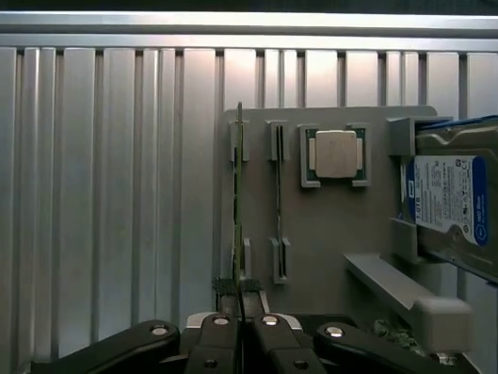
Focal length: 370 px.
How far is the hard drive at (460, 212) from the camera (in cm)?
26.1
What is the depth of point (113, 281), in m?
0.361
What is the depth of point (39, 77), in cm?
36.7
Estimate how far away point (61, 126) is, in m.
0.366
